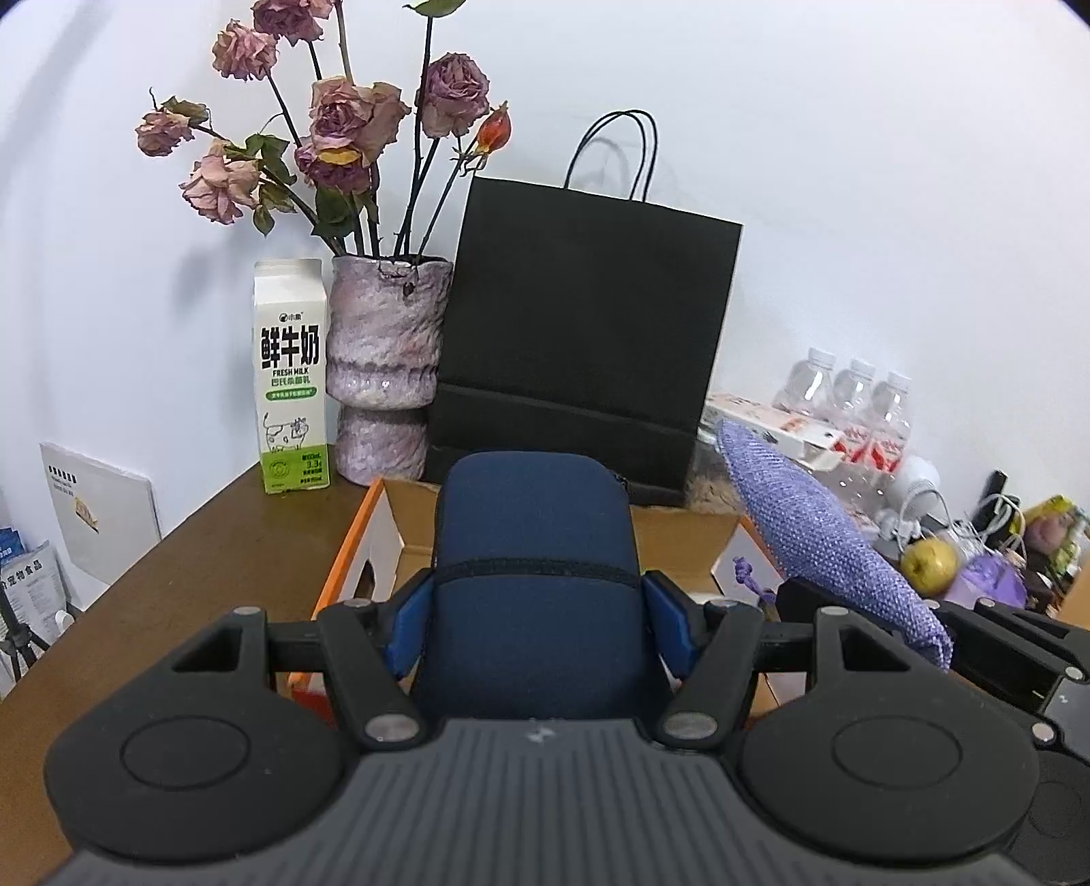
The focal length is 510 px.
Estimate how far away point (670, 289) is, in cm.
42.7
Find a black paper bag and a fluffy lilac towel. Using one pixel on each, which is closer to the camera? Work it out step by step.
Black paper bag: at (588, 306), depth ≈ 44.4 cm
Fluffy lilac towel: at (815, 542), depth ≈ 15.5 cm
Compare the depths: 15.5 < 44.4
Closer to the camera: fluffy lilac towel
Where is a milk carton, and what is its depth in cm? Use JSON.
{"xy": [289, 294], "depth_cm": 42.1}
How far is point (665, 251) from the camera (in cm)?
41.7
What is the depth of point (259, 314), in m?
0.405
